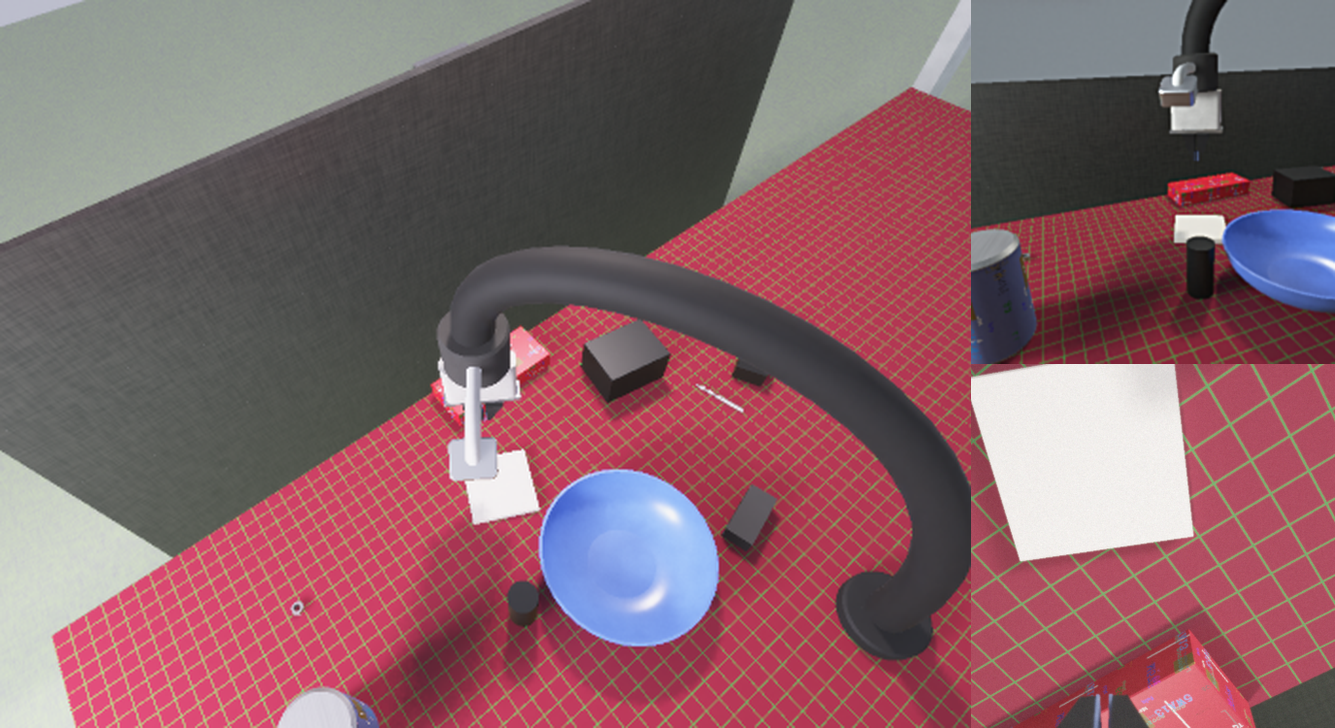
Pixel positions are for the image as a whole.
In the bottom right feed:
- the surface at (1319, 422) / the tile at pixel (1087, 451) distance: 10.4 cm.
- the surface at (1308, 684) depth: 71.7 cm.
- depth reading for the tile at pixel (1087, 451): 21.7 cm.
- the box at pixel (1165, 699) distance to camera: 25.5 cm.
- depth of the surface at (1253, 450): 22.8 cm.
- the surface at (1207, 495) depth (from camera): 23.7 cm.
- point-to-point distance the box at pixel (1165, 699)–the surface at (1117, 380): 15.8 cm.
